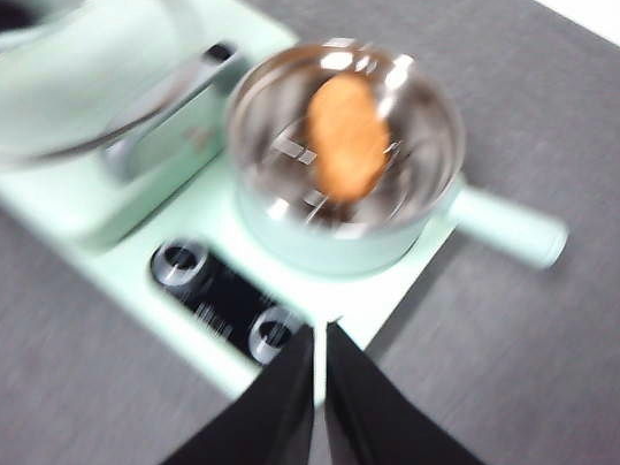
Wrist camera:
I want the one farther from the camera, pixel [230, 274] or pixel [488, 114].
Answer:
It would be pixel [488, 114].
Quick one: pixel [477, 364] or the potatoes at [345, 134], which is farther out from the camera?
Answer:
It's pixel [477, 364].
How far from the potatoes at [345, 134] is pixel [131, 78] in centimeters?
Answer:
Somewhere around 18.0 cm.
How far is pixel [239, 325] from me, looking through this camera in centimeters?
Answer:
Estimated at 36.1 cm.
